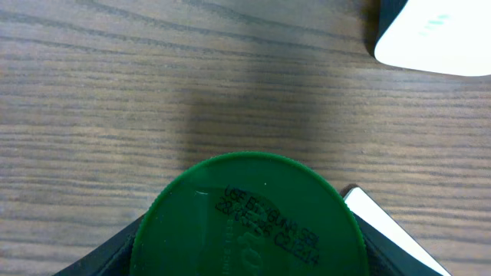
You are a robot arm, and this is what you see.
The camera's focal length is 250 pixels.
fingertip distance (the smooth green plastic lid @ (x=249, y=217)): 2.7 cm
